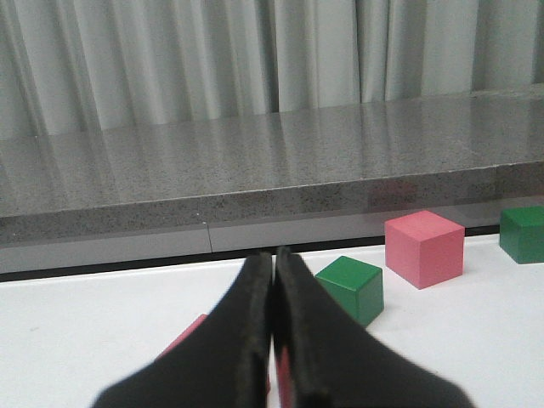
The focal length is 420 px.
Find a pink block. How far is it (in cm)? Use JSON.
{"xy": [423, 241], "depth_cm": 44.7}
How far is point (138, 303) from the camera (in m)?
0.505
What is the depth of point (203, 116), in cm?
118.6
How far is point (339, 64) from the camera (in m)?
1.118
